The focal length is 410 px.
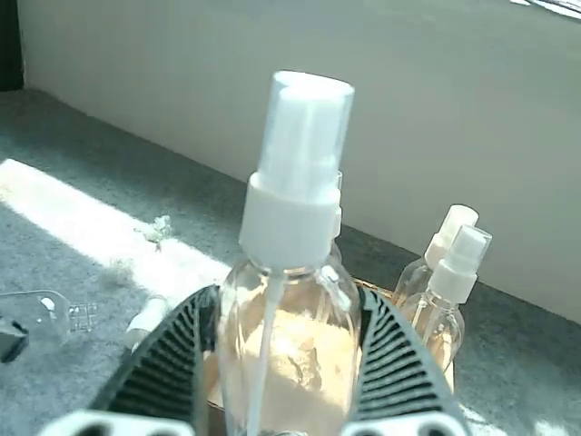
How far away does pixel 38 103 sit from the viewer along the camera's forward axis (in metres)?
0.601

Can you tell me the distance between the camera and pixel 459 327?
0.254 meters

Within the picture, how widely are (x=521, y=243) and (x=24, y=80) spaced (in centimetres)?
70.9

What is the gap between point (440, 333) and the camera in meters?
0.250

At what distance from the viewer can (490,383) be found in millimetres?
328

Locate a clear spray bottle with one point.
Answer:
[288, 273]

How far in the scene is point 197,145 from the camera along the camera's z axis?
533 millimetres

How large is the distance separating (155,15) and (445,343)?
0.471 metres

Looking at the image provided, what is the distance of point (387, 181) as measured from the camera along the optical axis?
1.474ft

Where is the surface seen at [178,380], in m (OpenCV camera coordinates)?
(-0.026, 0.035, 0.088)

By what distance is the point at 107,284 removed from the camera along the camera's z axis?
0.328m

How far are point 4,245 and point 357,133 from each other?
0.342m

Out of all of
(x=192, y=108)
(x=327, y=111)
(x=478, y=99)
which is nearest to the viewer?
(x=327, y=111)

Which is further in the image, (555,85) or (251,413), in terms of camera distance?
(555,85)

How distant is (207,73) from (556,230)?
0.413 m

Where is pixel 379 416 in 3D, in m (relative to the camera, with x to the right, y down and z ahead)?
(0.015, 0.039, 0.080)

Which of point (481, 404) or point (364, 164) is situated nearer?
point (481, 404)

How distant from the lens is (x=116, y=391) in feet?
0.261
